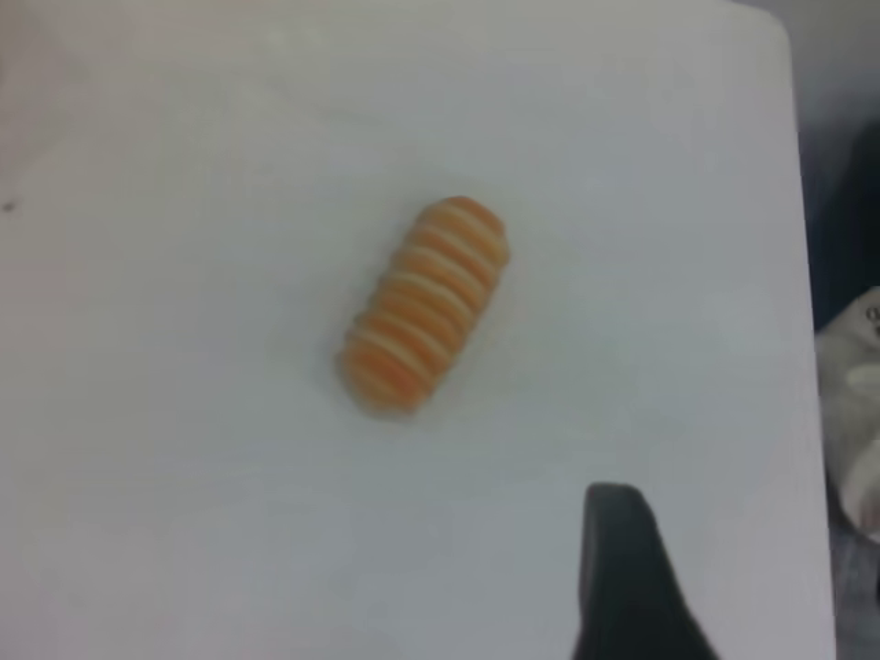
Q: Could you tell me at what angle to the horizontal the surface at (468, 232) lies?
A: 9 deg.
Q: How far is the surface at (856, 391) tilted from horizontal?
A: 38 deg.
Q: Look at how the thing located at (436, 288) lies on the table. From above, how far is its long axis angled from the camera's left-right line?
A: 63 deg.
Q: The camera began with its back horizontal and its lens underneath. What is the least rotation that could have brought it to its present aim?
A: 27 deg.
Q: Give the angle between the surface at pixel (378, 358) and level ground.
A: 17 deg.
